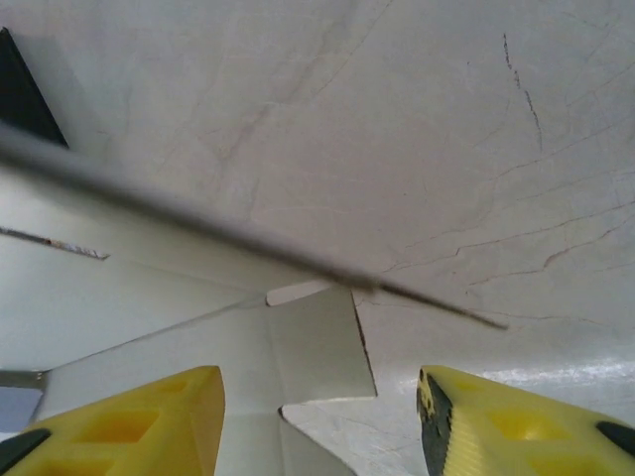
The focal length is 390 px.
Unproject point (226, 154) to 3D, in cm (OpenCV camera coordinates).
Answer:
(-5.5, -5.4, 24.9)

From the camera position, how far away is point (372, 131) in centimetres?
18.6

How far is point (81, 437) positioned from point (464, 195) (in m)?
0.157

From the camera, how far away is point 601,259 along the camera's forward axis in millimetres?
145

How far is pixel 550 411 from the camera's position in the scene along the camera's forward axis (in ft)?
0.222

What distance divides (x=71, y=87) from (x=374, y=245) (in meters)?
0.315

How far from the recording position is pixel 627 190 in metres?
0.136

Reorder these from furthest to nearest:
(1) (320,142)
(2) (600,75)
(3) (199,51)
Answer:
(3) (199,51), (1) (320,142), (2) (600,75)

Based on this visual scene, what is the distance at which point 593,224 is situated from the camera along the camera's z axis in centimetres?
14.4

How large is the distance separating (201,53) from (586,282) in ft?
0.777

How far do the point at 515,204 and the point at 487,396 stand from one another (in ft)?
0.353

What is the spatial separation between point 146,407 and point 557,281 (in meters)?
0.155

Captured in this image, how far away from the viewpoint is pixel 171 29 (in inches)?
9.87

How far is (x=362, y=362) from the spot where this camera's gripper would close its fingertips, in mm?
140

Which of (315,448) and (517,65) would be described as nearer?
(517,65)

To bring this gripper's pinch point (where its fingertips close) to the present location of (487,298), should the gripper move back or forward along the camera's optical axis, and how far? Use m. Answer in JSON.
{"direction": "forward", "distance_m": 0.081}

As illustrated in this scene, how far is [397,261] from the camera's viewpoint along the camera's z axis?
0.196m

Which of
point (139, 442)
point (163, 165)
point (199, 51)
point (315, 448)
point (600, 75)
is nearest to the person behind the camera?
point (139, 442)

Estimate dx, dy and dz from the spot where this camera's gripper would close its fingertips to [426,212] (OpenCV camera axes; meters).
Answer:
(0.051, -0.047, 0.088)

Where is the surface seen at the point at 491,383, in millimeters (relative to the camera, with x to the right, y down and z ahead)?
(36, 29, 78)

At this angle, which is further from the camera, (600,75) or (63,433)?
(600,75)

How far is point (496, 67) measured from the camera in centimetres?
15.0

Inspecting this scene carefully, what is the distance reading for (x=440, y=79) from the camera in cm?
16.3

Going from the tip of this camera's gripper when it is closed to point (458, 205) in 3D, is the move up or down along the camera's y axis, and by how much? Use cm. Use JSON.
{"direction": "up", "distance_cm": 5.0}

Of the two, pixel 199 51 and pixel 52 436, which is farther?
pixel 199 51

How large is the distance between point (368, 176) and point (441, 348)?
0.307 ft

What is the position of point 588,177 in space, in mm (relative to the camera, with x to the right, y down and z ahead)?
(101, -23, 141)
